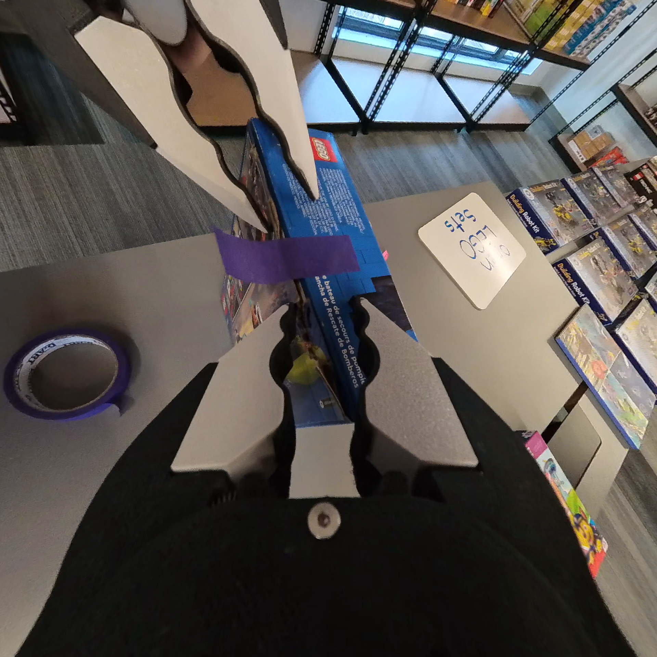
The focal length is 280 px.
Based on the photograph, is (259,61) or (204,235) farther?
(204,235)

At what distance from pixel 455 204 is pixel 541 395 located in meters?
0.498

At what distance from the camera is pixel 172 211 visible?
121.1 centimetres

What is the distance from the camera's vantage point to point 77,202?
107.2 cm

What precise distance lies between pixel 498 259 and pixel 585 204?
686mm

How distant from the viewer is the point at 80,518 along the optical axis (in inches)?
10.52

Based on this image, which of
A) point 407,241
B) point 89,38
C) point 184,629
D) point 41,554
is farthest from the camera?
point 407,241

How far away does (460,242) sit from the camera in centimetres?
66.1

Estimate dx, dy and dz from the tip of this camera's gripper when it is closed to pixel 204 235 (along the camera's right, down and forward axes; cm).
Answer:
(-18.5, -12.7, 26.3)

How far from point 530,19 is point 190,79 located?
2.578 m

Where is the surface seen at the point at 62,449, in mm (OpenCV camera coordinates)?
(-268, 123, 278)

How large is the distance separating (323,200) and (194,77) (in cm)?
184.6

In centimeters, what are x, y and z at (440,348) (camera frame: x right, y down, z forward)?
(21.3, 3.8, 52.5)

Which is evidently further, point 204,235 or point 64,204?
point 64,204

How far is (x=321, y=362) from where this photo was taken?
0.147 meters

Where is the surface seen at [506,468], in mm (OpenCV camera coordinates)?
(40, 32, 62)

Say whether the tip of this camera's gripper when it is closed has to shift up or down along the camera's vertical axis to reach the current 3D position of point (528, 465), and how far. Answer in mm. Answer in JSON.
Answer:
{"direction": "down", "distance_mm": 44}

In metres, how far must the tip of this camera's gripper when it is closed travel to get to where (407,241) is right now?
0.501

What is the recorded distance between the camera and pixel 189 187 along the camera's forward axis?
4.203 feet

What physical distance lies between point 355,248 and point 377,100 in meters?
2.170

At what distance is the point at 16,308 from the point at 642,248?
1.808m

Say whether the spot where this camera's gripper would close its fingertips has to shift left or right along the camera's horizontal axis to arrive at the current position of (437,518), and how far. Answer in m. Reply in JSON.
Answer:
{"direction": "right", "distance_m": 0.022}

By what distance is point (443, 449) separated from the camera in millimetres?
66

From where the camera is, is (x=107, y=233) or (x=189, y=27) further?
(x=107, y=233)

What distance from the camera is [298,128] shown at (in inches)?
5.55

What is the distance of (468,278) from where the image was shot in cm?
62.7

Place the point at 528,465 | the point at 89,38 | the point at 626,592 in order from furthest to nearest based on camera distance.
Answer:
1. the point at 626,592
2. the point at 89,38
3. the point at 528,465
